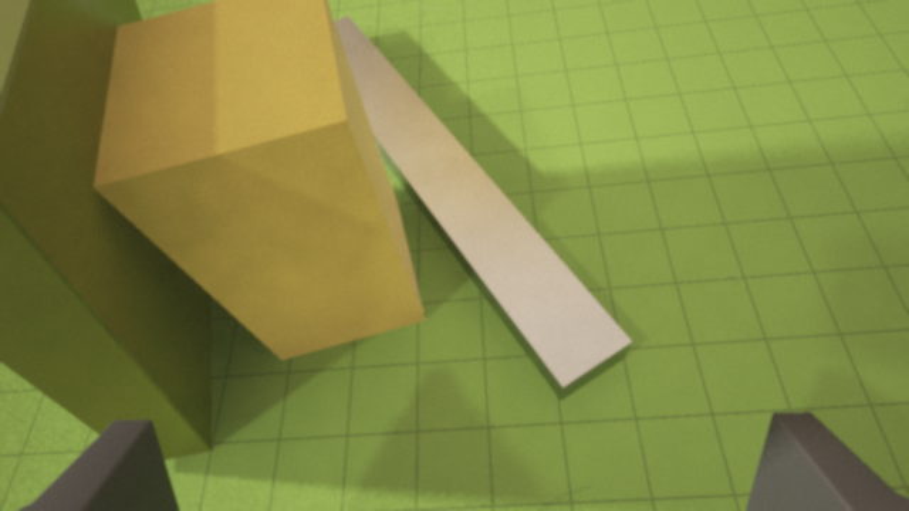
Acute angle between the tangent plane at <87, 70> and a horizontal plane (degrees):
75
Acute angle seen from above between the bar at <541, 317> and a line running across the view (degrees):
59
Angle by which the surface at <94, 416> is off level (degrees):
90
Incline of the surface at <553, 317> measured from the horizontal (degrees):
0
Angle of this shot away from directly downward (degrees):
32
